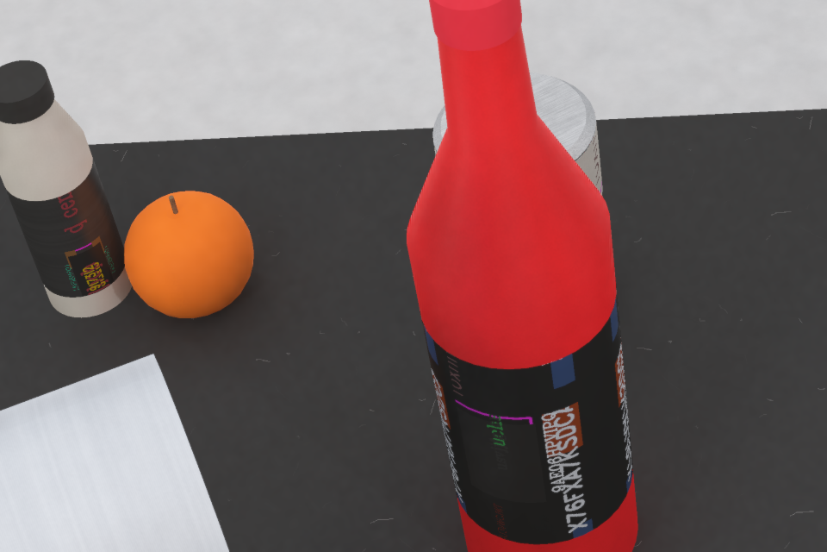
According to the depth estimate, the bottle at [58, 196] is ninety-three centimetres from the camera.
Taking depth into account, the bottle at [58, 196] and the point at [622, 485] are thirty-one centimetres apart.
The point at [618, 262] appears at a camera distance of ninety-seven centimetres.
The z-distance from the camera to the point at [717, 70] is two hundred eight centimetres.
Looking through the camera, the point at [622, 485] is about eighty-one centimetres away.
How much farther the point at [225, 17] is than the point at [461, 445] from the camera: one hundred forty-eight centimetres.
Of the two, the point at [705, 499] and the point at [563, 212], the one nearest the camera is the point at [563, 212].
